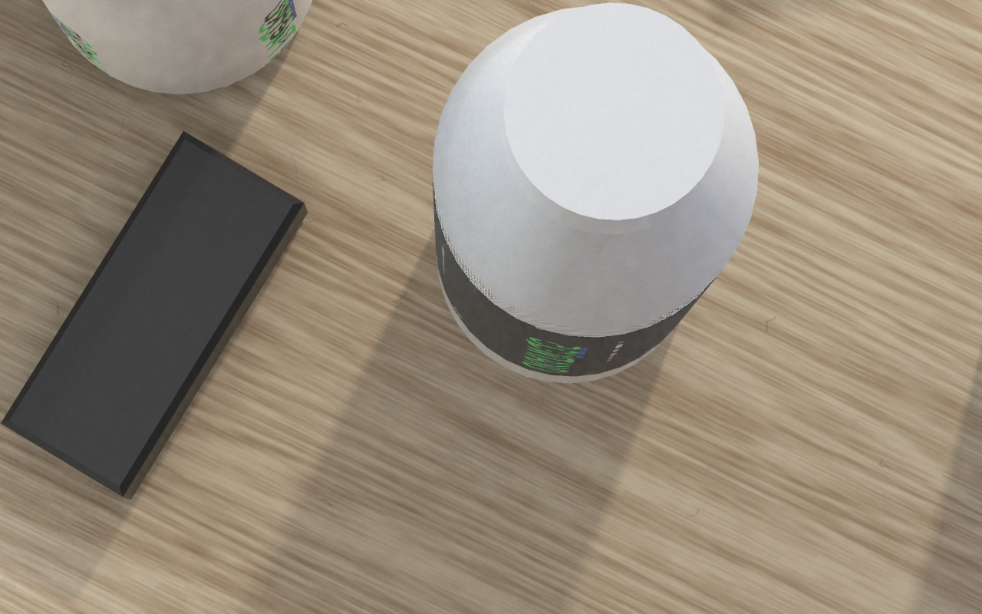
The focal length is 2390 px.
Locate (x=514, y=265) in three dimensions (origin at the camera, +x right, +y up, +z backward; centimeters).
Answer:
(0.3, 0.6, -35.4)

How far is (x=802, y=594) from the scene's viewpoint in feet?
1.480

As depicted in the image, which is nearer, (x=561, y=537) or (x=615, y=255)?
(x=615, y=255)

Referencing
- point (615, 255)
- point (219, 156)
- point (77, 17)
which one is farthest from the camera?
point (219, 156)

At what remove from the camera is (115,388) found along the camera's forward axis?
1.441 feet

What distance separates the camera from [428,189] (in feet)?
1.507

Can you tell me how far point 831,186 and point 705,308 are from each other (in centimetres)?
3.4

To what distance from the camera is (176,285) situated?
442mm

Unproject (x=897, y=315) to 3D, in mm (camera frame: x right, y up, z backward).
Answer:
(78, -2, -458)

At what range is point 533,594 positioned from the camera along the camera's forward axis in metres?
0.450

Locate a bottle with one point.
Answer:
(588, 189)

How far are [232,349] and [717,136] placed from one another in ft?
0.516

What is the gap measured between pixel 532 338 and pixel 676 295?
3.8cm

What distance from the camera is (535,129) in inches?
12.72

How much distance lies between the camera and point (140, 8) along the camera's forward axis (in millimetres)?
390

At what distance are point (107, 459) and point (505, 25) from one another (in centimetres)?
11.3

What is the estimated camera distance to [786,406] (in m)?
0.455

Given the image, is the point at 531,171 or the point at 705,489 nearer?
the point at 531,171
